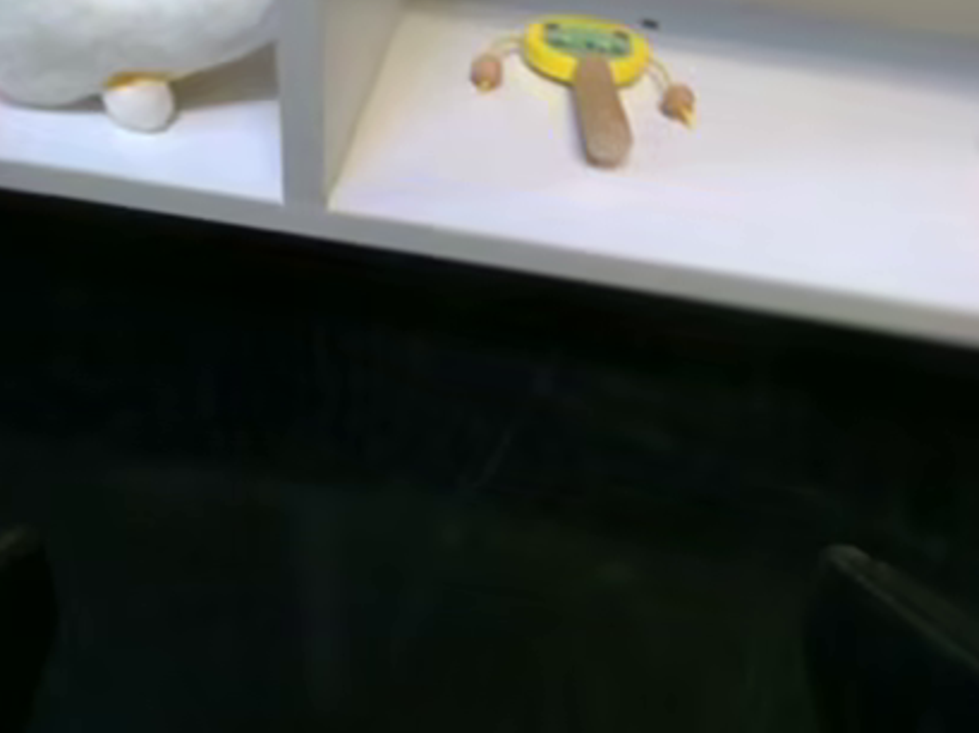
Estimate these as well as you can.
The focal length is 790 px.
The lateral and vertical move bringing the gripper in line with the divider at pixel column 343, row 15 is 29 millimeters left and 41 millimeters up.
Along where the gripper points, the separation between its tips and the divider at pixel column 343, row 15 is 169 millimeters.
